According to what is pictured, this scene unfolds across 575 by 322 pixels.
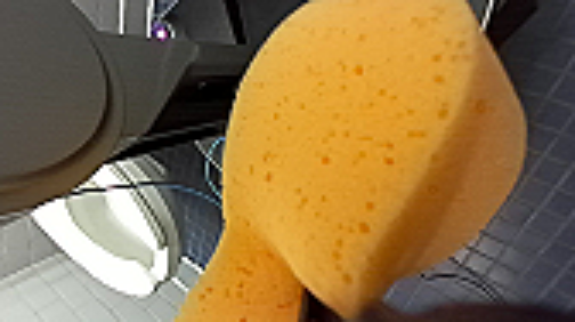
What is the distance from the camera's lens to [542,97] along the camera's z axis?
0.587 meters

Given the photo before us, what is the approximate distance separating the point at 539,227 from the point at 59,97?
2.809 feet

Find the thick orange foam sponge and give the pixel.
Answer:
(378, 145)

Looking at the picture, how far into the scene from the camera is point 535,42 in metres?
0.568

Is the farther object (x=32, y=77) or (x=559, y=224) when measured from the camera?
(x=559, y=224)

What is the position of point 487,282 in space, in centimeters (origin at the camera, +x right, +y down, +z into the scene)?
(50.7, 28.9, 72.2)

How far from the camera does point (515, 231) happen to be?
66.8cm

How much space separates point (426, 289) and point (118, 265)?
2.687 ft

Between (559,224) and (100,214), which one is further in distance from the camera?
(100,214)

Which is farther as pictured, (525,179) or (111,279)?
(111,279)

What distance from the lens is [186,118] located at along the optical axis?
0.824ft

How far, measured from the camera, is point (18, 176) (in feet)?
0.423

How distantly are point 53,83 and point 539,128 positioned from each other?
2.575 feet

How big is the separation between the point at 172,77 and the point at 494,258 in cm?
81.0

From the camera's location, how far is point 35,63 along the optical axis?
140 mm

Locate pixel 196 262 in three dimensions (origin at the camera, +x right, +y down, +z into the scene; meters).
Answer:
(-0.340, 0.406, 1.232)

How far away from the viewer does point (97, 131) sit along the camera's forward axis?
157 millimetres

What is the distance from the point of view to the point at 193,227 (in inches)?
46.60
